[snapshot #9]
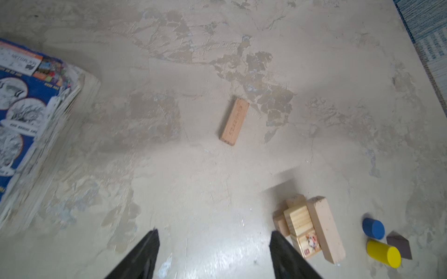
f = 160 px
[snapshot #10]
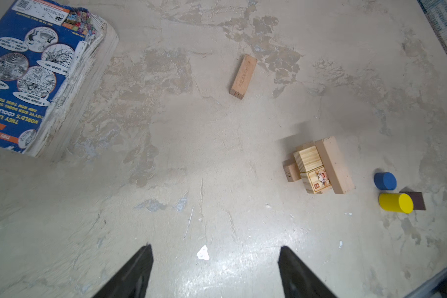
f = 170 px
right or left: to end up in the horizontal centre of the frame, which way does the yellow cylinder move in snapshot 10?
Left
